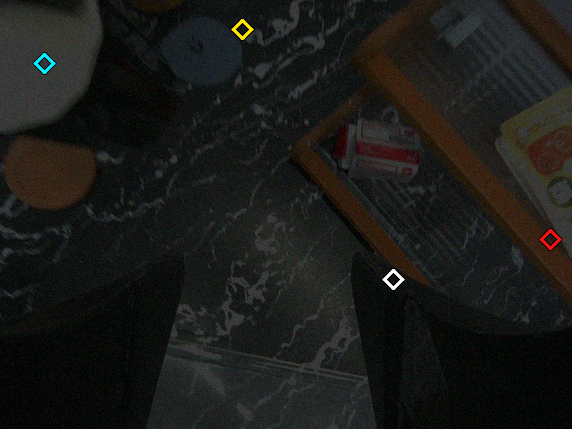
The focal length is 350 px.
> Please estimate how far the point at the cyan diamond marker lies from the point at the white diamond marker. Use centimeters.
My estimate is 16.1 centimetres.
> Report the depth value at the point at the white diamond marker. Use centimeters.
The point at the white diamond marker sits about 10.8 centimetres away.
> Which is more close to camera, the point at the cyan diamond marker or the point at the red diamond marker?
That's the point at the cyan diamond marker.
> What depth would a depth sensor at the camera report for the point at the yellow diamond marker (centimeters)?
I'd estimate 40.8 centimetres.
